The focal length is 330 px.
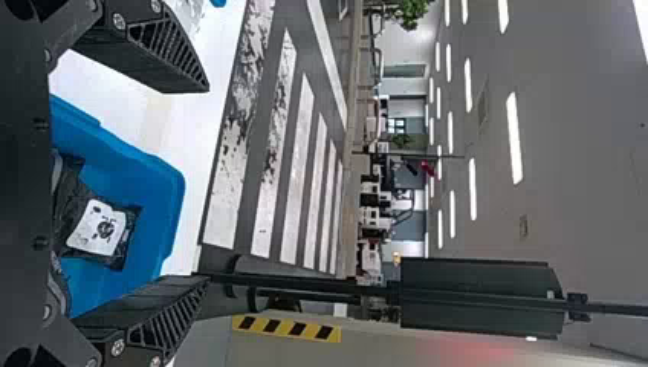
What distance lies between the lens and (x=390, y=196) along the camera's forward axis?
415.01 inches

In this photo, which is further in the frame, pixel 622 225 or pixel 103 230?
pixel 622 225

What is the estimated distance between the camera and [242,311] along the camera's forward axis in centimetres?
256.4

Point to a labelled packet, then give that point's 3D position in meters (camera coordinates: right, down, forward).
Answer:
[95, 225], at (-0.263, 0.049, 0.371)

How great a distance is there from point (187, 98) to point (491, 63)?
6.257 meters

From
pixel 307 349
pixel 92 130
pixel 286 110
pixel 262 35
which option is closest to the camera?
pixel 92 130

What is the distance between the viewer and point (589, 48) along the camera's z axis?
285.2 centimetres

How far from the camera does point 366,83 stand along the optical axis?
901.6 centimetres

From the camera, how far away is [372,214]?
976.3cm

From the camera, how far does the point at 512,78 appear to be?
471.4 cm

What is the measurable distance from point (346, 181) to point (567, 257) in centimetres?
481.2

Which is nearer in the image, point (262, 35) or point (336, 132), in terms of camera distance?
point (262, 35)

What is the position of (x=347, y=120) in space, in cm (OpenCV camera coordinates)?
(41.3, -138.2, 741.9)

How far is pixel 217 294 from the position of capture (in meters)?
2.220

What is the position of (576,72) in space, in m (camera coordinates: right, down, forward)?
(2.274, -1.004, 3.018)

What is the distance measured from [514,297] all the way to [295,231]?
271.5cm

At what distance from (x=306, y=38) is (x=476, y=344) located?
3.675 meters

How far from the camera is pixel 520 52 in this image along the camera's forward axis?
14.630 feet
